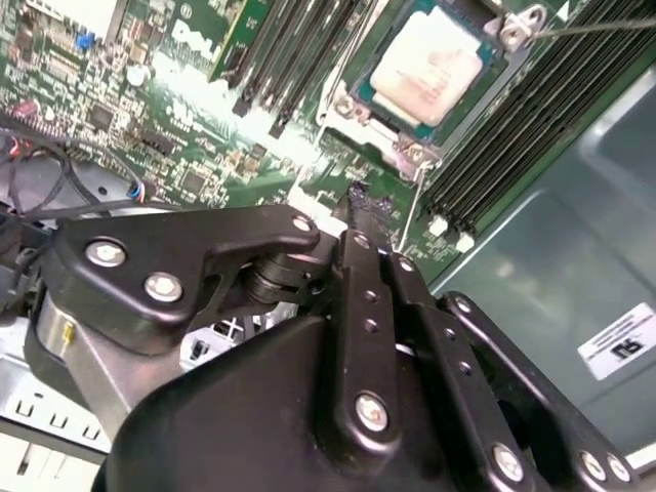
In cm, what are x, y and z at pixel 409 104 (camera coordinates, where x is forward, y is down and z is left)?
(20.3, -7.0, -4.2)

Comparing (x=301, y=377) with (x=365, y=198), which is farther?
(x=365, y=198)

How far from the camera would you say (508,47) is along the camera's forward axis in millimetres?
191

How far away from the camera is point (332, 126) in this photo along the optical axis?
0.694 ft

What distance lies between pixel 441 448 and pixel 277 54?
183mm

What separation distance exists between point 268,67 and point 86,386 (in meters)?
0.171

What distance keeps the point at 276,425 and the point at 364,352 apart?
0.021 m

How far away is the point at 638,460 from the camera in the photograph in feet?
0.391

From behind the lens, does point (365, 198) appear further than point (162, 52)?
No

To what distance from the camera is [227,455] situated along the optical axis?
5.4 cm

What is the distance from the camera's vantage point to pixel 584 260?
178 mm

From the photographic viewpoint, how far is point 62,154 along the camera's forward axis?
219 mm

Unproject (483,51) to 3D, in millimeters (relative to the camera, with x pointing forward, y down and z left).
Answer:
(192, -91, -75)

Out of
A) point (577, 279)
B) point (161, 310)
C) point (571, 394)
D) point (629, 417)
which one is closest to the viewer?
point (161, 310)

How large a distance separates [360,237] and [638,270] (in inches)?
4.48

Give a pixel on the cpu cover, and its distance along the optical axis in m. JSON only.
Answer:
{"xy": [360, 120], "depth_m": 0.211}

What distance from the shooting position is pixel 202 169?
0.234 metres

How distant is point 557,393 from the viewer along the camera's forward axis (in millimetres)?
99
